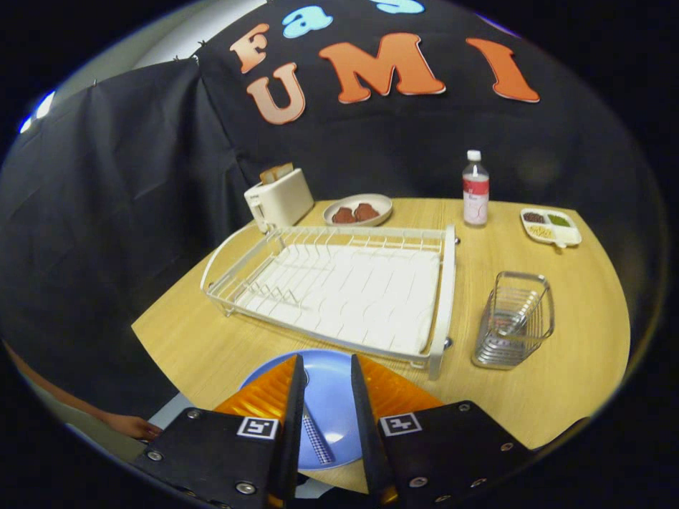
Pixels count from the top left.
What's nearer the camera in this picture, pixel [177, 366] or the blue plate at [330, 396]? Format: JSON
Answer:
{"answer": "blue plate at [330, 396]"}
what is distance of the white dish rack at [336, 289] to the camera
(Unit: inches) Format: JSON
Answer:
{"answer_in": 15}
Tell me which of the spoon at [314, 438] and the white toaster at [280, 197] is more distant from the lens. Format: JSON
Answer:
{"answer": "white toaster"}
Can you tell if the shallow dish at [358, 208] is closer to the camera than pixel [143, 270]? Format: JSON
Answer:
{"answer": true}
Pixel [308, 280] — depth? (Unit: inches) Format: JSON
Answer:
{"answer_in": 17}
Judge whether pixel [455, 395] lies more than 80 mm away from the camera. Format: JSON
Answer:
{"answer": true}
